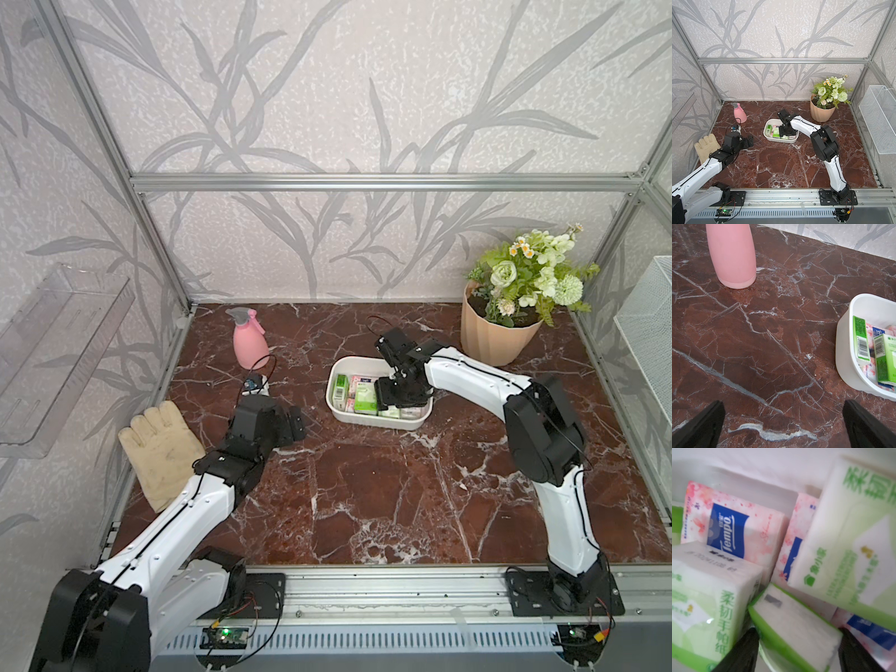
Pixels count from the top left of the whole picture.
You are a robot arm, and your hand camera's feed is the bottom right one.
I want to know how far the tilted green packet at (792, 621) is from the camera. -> 7.5 cm
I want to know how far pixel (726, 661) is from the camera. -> 6.6 cm
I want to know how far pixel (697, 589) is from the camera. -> 6.9 cm
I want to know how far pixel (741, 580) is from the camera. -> 7.0 cm
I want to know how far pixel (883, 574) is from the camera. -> 4.4 cm
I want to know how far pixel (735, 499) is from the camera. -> 8.6 cm
